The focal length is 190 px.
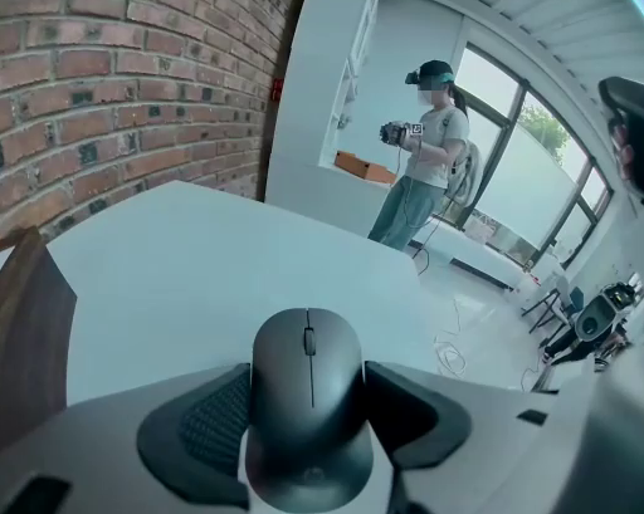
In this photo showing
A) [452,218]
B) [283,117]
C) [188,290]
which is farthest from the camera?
[452,218]

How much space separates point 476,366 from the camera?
1.05 meters

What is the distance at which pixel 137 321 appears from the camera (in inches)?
5.05

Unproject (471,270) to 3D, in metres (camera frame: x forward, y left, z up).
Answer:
(2.259, -2.053, -0.156)

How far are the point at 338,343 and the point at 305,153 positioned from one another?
3.013 ft

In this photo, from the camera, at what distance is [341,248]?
0.32m

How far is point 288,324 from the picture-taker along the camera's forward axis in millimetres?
92

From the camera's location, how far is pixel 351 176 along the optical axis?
86.1 centimetres

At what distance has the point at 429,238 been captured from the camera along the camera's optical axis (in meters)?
2.18

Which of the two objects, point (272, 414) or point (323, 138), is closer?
point (272, 414)

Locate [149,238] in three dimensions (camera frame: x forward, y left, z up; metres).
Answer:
(0.218, 0.254, 0.033)

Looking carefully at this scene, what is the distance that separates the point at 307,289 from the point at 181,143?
0.55 meters

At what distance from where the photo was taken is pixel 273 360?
0.263 feet

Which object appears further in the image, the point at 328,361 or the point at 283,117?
the point at 283,117

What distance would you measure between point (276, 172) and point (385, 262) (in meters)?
0.80

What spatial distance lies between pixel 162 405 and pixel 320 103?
97.6 cm

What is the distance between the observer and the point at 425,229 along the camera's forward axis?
2142 millimetres

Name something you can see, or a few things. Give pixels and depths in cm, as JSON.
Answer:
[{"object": "dark grey computer mouse", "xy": [311, 366], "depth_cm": 7.8}]
